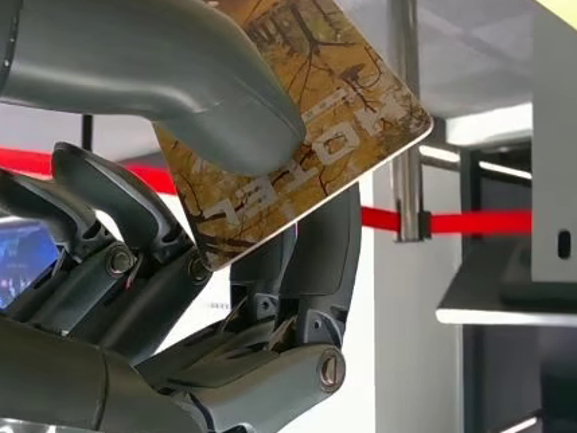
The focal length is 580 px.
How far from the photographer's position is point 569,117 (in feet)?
3.169

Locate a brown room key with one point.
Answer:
(297, 101)

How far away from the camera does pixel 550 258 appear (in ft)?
3.054

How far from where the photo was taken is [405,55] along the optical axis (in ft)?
4.581

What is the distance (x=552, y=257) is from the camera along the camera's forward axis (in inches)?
36.65

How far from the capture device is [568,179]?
947 mm

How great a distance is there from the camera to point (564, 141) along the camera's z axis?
96.2 cm

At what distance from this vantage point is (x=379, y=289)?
280.6cm
